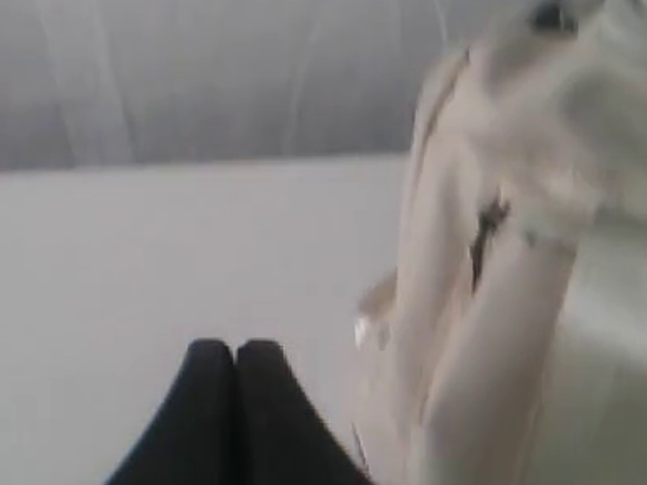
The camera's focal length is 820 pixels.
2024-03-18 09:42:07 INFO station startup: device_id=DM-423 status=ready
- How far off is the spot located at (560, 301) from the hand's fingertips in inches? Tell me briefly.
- About 6.3 in.
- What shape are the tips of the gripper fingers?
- Rounded
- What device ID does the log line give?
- DM-423
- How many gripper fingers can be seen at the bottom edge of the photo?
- There are two gripper fingers.
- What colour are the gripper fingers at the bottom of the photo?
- Black
